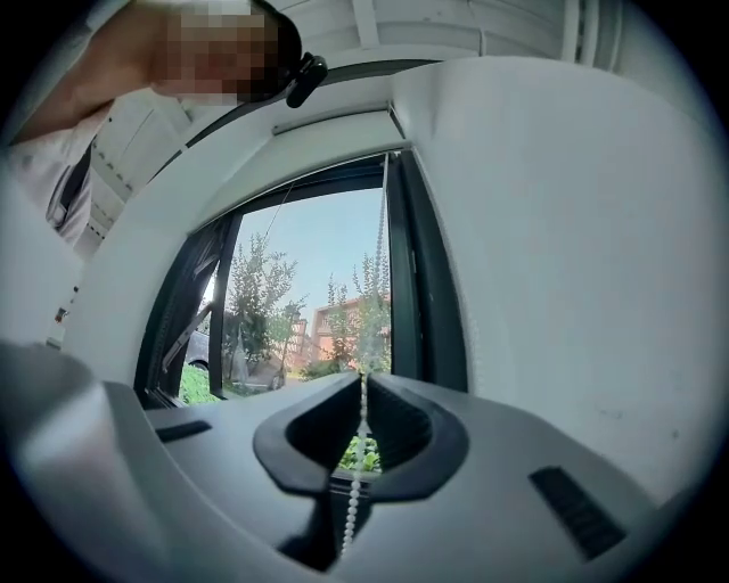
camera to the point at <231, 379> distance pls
Roughly 48.4 cm.

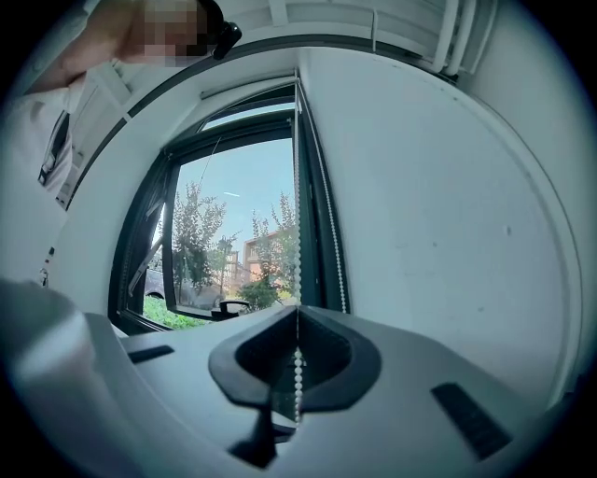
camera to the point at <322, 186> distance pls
Roughly 28.3 cm.

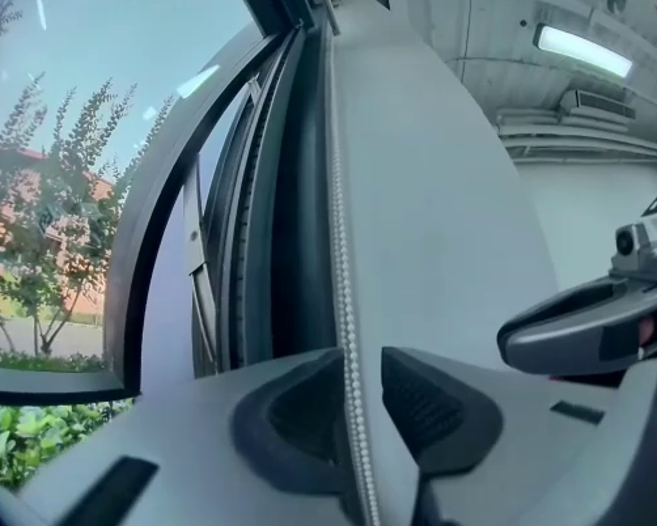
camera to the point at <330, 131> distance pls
Roughly 25.4 cm.

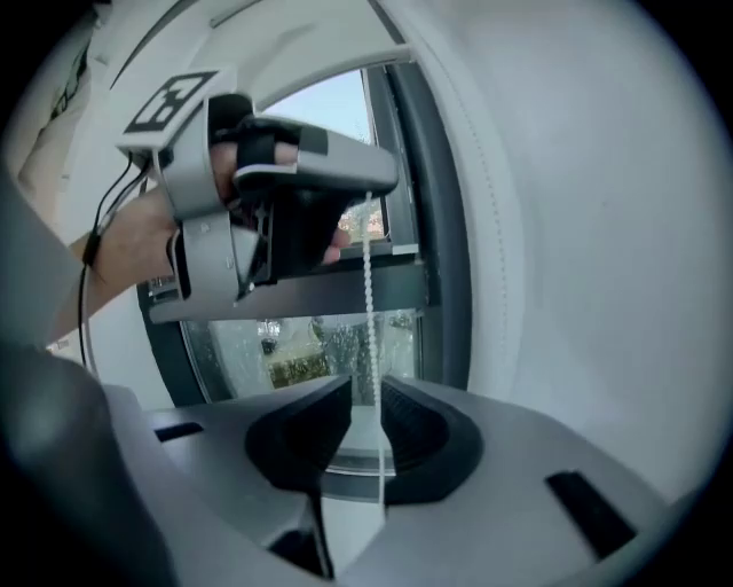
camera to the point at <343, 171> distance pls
Roughly 10.4 cm.

